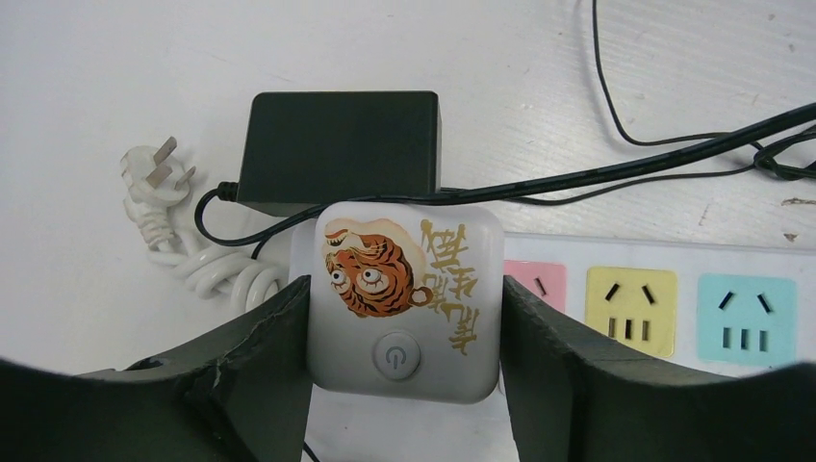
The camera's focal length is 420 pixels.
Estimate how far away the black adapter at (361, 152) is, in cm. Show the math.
Physical size ≈ 7.4 cm
Edges: (243, 154), (438, 152)
Size in the image = √((438 - 243)² + (154 - 152)²) = 195 px
Depth = focal length · physical size / size in the image = 420 · 7.4 / 195 = 15.9 cm
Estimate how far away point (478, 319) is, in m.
0.12
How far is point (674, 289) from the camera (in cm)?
17.4
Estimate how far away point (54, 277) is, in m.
0.26
